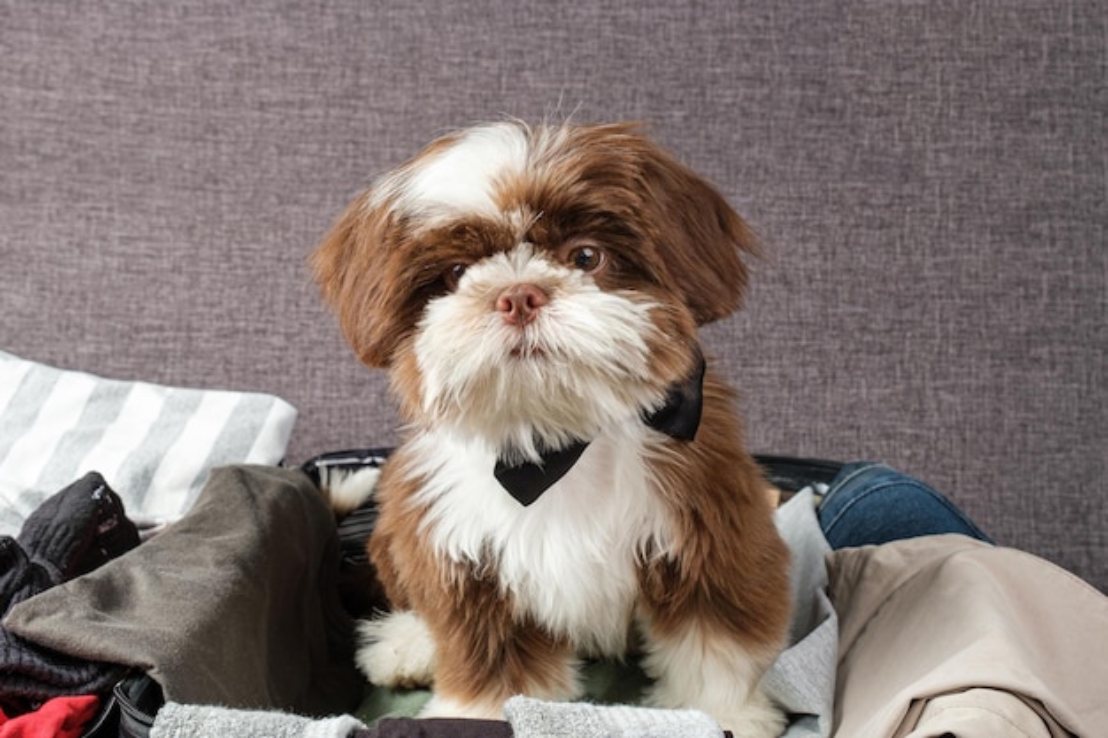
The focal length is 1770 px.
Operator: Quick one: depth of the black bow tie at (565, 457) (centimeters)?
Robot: 74.7 centimeters
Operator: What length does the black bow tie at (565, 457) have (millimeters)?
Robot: 93 millimeters
